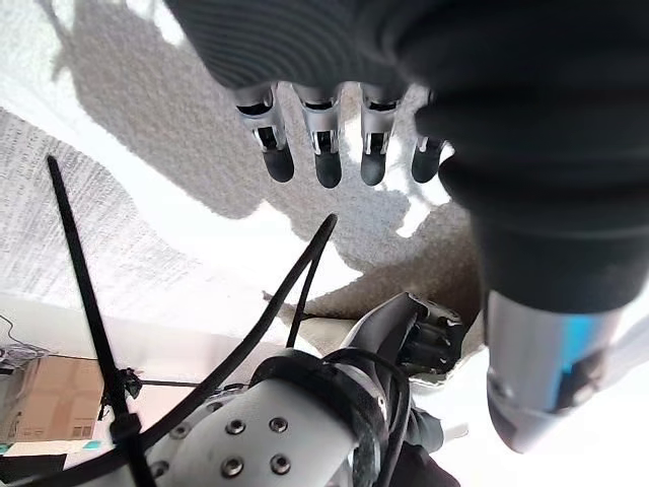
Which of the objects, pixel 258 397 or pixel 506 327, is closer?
pixel 506 327

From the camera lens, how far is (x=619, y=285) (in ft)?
0.206

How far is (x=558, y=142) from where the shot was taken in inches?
1.88

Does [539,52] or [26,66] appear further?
[26,66]

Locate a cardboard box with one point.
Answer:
[45,401]

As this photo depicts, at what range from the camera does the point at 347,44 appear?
65 millimetres

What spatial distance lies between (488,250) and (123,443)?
11.7cm

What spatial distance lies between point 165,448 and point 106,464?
20mm

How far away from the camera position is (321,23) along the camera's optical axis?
0.062 meters

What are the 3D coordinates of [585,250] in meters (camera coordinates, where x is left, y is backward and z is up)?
(-0.046, -0.058, 0.002)

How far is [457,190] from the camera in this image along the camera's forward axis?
0.217 ft

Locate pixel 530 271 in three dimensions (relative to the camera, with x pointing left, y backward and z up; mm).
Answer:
(-42, -67, -2)

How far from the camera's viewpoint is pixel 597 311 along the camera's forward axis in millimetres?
67

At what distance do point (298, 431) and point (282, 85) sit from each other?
19.5 centimetres

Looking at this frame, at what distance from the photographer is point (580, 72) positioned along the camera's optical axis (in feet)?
0.140

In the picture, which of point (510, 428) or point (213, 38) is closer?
point (213, 38)

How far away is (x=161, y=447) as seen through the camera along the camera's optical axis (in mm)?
112

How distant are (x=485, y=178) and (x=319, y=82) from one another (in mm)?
51
